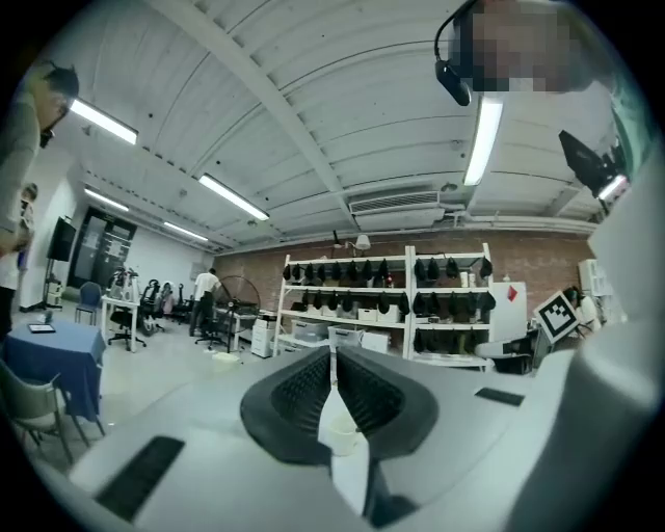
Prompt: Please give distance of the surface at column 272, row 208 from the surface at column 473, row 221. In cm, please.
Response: 365

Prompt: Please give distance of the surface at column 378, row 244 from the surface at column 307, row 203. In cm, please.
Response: 156

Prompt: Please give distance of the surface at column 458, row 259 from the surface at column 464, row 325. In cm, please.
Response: 84

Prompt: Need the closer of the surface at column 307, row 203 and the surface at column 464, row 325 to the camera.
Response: surface at column 464, row 325

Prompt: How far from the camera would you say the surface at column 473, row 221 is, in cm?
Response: 196

